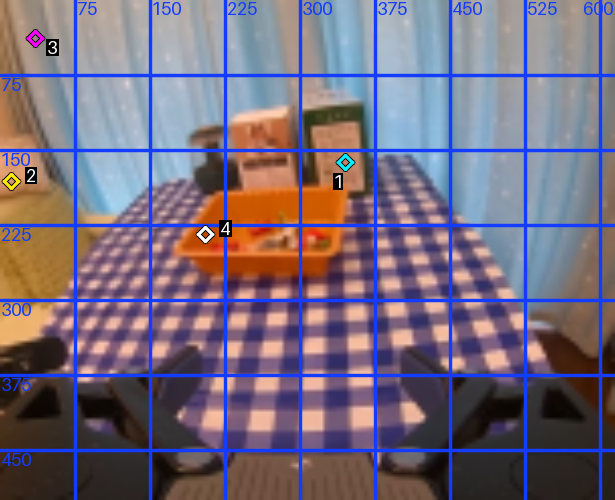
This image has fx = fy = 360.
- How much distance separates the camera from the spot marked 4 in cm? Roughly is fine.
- 65 cm.
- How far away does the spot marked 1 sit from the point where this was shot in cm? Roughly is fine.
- 73 cm.
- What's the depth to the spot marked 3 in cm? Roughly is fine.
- 103 cm.
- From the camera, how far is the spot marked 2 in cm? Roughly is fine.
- 114 cm.
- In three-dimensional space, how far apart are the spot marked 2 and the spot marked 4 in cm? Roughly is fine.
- 121 cm.
